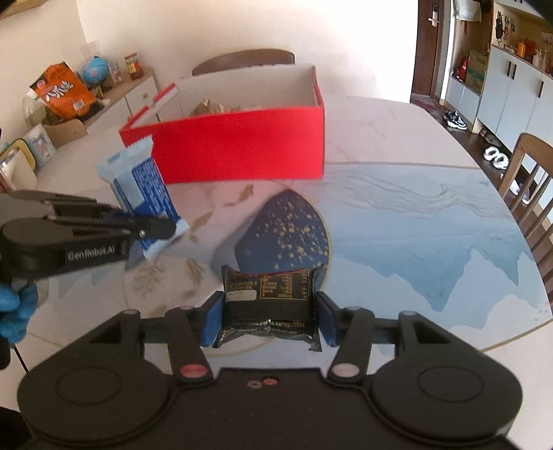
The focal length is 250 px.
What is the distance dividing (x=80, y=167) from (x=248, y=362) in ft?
1.907

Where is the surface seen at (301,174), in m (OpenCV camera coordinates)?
(0.040, -0.082, 0.333)

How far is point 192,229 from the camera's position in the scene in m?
0.302

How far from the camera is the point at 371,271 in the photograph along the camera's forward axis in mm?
242

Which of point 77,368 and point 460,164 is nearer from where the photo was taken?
point 77,368

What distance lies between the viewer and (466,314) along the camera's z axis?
194 millimetres

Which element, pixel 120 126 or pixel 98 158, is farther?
pixel 120 126

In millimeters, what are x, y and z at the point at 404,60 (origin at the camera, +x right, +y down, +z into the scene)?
(635, -837, 889)

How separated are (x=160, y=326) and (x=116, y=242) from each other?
0.077 m

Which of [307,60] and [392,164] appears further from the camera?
[307,60]

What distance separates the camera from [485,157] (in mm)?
1507

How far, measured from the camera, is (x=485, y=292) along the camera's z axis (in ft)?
0.667

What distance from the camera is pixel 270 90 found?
0.421 m

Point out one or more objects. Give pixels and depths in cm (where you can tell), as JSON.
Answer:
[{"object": "black foil snack packet", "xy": [270, 298], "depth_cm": 12.5}, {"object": "blue-and-white printed mat", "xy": [415, 222], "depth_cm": 27.5}, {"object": "blue glove", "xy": [16, 312]}]

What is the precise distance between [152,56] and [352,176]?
1.190 metres

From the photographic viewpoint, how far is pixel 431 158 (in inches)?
13.95

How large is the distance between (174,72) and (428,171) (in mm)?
1194

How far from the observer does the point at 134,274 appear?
0.879 ft
